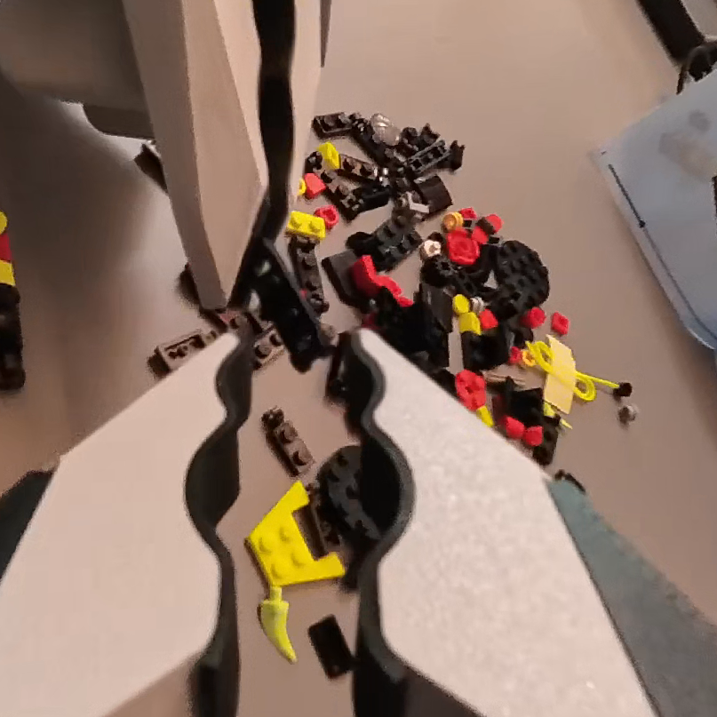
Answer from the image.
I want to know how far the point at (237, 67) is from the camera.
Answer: Around 13 cm
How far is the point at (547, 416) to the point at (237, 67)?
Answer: Around 21 cm
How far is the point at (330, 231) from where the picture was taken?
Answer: Around 27 cm
